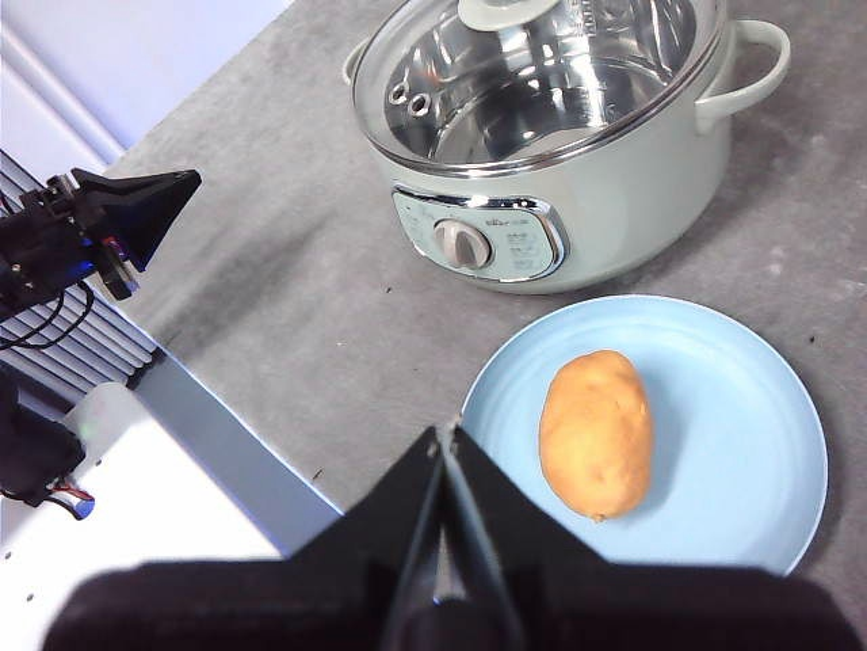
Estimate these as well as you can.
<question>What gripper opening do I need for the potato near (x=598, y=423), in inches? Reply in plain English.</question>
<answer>The true width of the potato near (x=598, y=423) is 2.3 inches.</answer>
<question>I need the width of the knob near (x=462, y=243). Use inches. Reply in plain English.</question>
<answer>A gripper closing on the knob near (x=462, y=243) needs an opening of about 1.6 inches.</answer>
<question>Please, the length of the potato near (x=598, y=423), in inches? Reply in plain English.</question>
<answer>The real-world length of the potato near (x=598, y=423) comes to approximately 3.6 inches.</answer>
